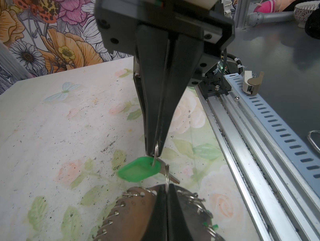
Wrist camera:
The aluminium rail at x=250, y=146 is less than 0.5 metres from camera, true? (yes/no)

Yes

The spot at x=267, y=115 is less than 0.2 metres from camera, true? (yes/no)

No

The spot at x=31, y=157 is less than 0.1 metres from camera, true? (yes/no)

No

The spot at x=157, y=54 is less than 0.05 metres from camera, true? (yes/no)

No

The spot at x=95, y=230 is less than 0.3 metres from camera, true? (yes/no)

Yes

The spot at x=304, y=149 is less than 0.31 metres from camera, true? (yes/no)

Yes

